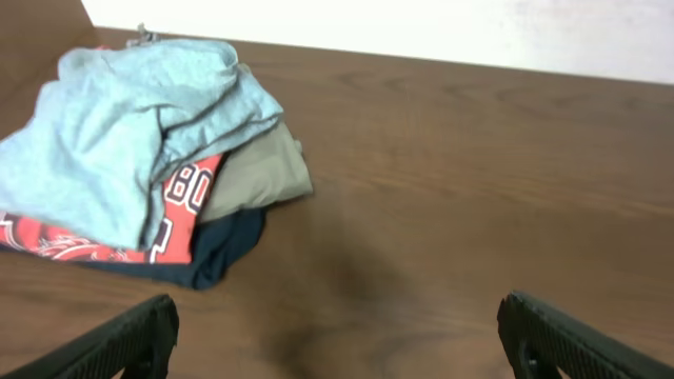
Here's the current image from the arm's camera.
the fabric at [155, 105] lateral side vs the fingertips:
left
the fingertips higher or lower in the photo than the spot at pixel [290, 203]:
lower
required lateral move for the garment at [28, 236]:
left
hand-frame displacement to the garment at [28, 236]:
277 mm to the left, 98 mm down and 181 mm forward
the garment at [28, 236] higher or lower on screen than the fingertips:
higher
